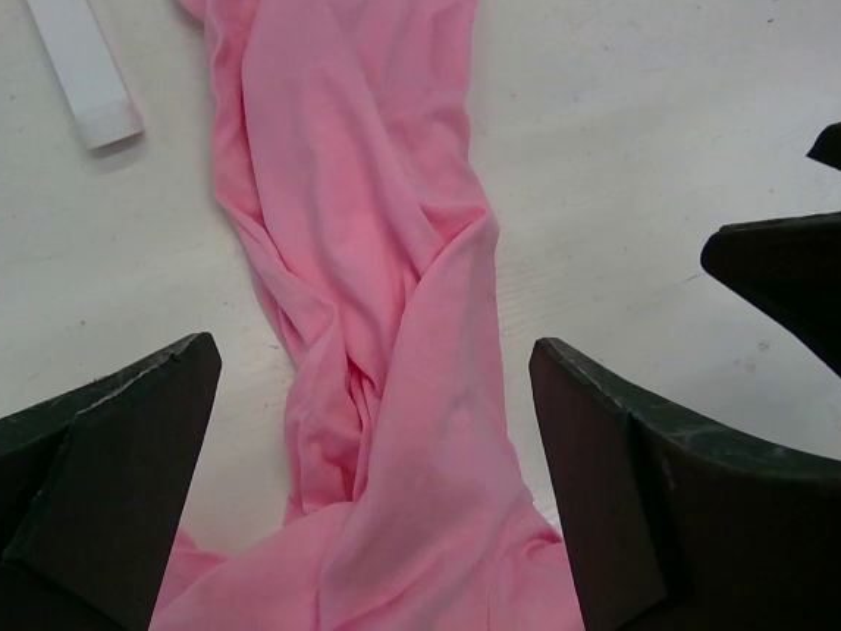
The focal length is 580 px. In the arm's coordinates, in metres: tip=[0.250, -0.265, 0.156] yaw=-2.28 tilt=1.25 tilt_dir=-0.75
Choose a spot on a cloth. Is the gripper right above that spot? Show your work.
Cloth: at (339, 25)
Spot straight below the gripper: (346, 408)
Offset right in the picture: about -0.011 m
Offset up in the picture: about 0.187 m
Picture right, in the arm's axes = (cos(yaw), sin(yaw)) = (cos(-2.28), sin(-2.28)) = (-0.651, -0.759)
Picture up, in the arm's axes = (-sin(yaw), cos(yaw)) = (0.759, -0.651)
Move = offset right * picture right + offset up * picture up = -0.011 * (-0.651, -0.759) + 0.187 * (0.759, -0.651) = (0.149, -0.113) m
New position = tip + move = (0.250, -0.265) + (0.149, -0.113) = (0.399, -0.378) m
Distance to move = sqrt(0.149^2 + (-0.113)^2) = 0.187 m
Lined up (within 0.02 m)? 0.187 >= 0.02, so no
